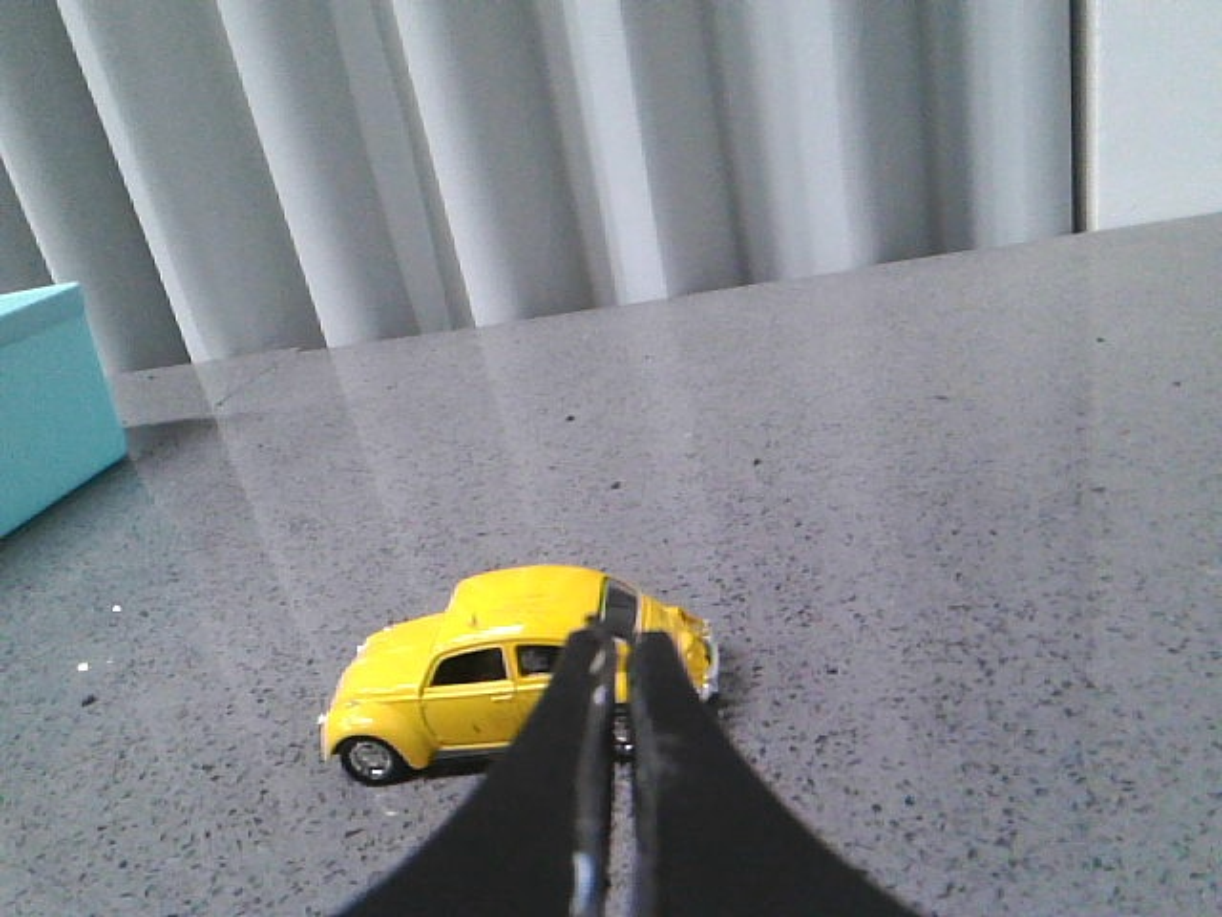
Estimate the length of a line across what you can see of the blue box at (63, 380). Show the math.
Actual span ~ 11.2 cm
Edges: (63, 285), (63, 495)
Apparent span = 495 - 285 = 210 px
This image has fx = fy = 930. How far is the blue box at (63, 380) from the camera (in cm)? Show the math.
Distance = focal length * actual span / apparent span = 930 * 11.2 / 210 = 49.6 cm
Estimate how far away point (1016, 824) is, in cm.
20.0
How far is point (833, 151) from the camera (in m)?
0.603
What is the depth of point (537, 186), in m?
0.650
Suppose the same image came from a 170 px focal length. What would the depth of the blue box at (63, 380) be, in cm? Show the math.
Distance = focal length * actual span / apparent span = 170 * 11.2 / 210 = 9.1 cm
